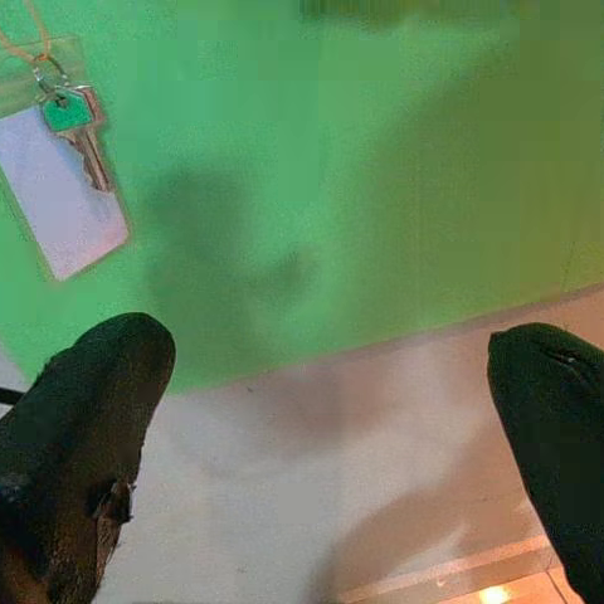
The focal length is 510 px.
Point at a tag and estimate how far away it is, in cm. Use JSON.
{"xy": [78, 225], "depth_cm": 25.1}
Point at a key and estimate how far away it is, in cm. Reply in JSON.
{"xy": [72, 112], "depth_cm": 22.8}
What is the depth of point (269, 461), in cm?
47.7
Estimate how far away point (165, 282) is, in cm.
32.0
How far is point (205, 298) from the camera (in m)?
0.335
